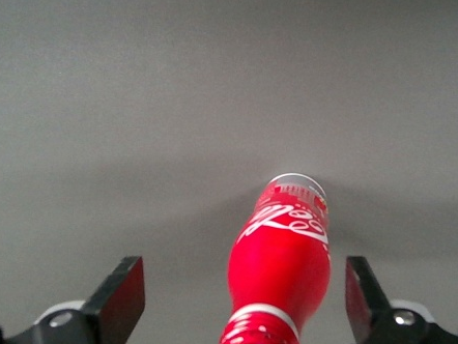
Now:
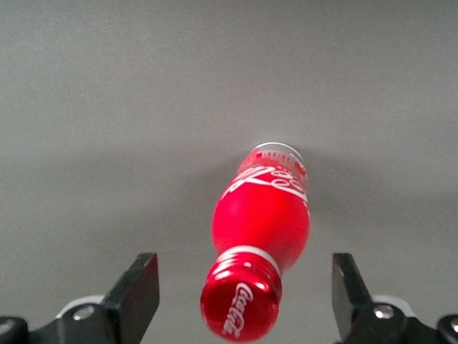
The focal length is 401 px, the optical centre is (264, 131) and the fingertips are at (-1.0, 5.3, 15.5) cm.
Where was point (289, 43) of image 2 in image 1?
[307, 71]
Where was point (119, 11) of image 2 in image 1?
[135, 43]
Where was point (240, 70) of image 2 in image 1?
[258, 100]
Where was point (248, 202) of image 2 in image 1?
[264, 250]
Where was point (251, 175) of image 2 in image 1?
[268, 216]
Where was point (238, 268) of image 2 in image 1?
[252, 334]
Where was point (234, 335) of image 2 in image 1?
out of view
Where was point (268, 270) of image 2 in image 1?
[284, 334]
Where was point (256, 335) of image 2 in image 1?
out of view
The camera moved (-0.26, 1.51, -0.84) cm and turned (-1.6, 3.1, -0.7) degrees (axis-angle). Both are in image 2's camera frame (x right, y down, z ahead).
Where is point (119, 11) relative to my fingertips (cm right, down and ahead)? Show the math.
Match in image 1: (135, 43)
Lens distortion: small
With the camera's turn undone = (135, 43) rotated by (1.6, -3.1, 0.7) degrees = (111, 28)
Disparity in y = 28 − 11 = 17 px
Pixels from centre = 28 − 131 = -103 px
Depth = (focal length × move down − pixels from centre × move ahead) ÷ disparity = (401 × 1.51 − (-103) × (-0.84)) ÷ 17 = (605.51 − 86.52) ÷ 17 = 518.99 ÷ 17 = 30.5 cm
Right of the camera = (x − centre x) × depth ÷ focal length = (119 − 264) × 30.5 ÷ 401 = -11.0 cm
Down from the camera = (y − centre y) × depth ÷ focal length = (11 − 131) × 30.5 ÷ 401 = -9.1 cm
Offset = (right, down, depth) − fingertips = (-11.0, -9.1, 30.5) − (-1.0, 5.3, 15.5) = (-10.0, -14.4, 15.0) cm
If I closed now, would that point be between the fingertips? no
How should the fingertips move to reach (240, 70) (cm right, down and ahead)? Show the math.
Match in image 1: (258, 100)
Lens distortion: small
With the camera's turn undone = (258, 100) rotated by (1.6, -3.1, 0.7) degrees = (237, 88)
Disparity in y = 88 − 70 = 18 px
Pixels from centre = 88 − 131 = -43 px
Depth = (focal length × move down − pixels from centre × move ahead) ÷ disparity = (401 × 1.51 − (-43) × (-0.84)) ÷ 18 = (605.51 − 36.12) ÷ 18 = 569.39 ÷ 18 = 31.6 cm
Right of the camera = (x − centre x) × depth ÷ focal length = (240 − 264) × 31.6 ÷ 401 = -1.9 cm
Down from the camera = (y − centre y) × depth ÷ focal length = (70 − 131) × 31.6 ÷ 401 = -4.8 cm
Offset = (right, down, depth) − fingertips = (-1.9, -4.8, 31.6) − (-1.0, 5.3, 15.5) = (-0.9, -10.1, 16.1) cm
If I closed now, would that point be between the fingertips? no
